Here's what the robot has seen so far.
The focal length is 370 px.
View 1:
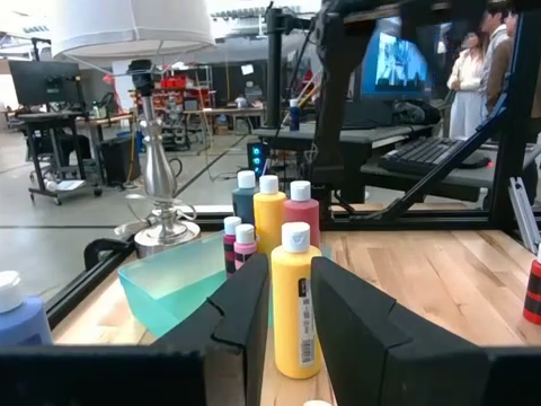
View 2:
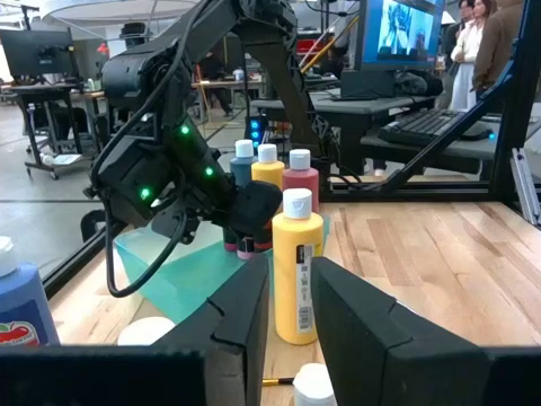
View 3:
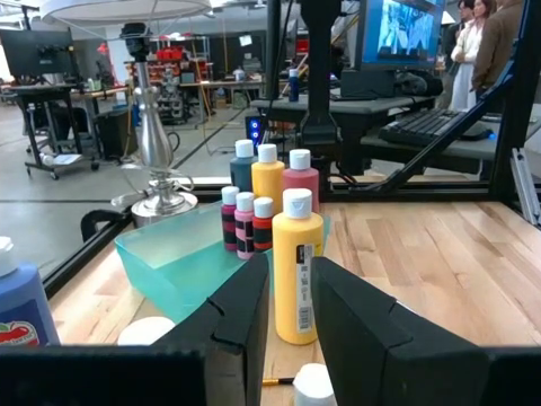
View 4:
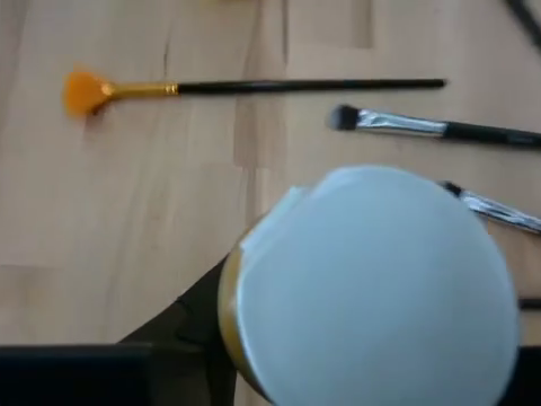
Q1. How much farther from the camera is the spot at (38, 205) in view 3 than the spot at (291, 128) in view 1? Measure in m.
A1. 1.143m

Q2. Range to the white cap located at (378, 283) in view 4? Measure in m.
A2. 0.051m

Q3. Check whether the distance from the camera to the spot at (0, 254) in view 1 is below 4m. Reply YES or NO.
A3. YES

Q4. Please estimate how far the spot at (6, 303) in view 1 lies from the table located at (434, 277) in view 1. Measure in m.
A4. 0.552m

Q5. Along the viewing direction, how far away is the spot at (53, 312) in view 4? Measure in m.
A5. 0.139m

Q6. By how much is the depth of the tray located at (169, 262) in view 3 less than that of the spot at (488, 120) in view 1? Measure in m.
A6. 0.153m

